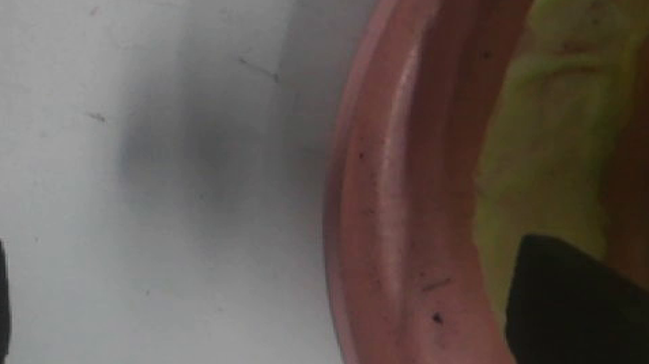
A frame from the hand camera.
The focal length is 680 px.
To bring the sandwich seen at x=559, y=112 over to the pink plate seen at x=396, y=220, does the robot need to move it down or up in the image?
1: down 2: up
Answer:
1
Looking at the picture, are the fingertips to the right or to the left of the pink plate seen at x=396, y=220?
1: left 2: right
Answer:
1
Horizontal direction for moving the pink plate seen at x=396, y=220 to the sandwich seen at x=559, y=112? (left/right)
1: left 2: right
Answer:
2
Would 60 millimeters of travel straight ahead put the fingertips further forward than the pink plate seen at x=396, y=220?
1: Yes 2: No
Answer:
1
Would moving the gripper ahead by 15 millimeters leave its fingertips short of the sandwich seen at x=559, y=112?
1: Yes 2: No
Answer:
1
